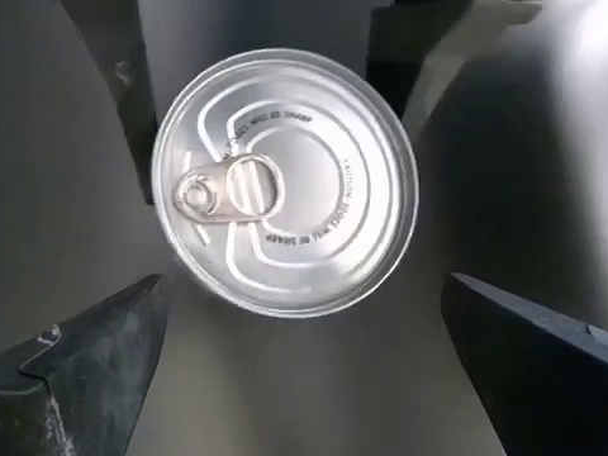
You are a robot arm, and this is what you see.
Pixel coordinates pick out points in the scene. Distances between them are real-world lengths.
What's the distance between the spot at (23, 104) and the spot at (199, 412)? A rough figure will do. Reply in plain English.
distance from the spot at (23, 104) to the spot at (199, 412) is roughly 224 millimetres
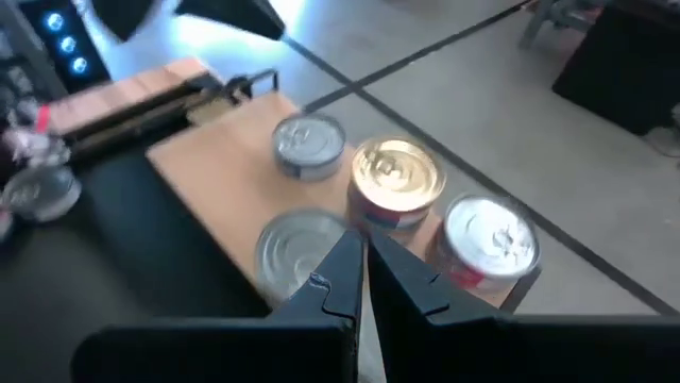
What's the distance between the spot at (53, 29) and the spot at (265, 51)? A rough figure will do. Reply in plain English.
distance from the spot at (53, 29) to the spot at (265, 51) is roughly 1115 millimetres
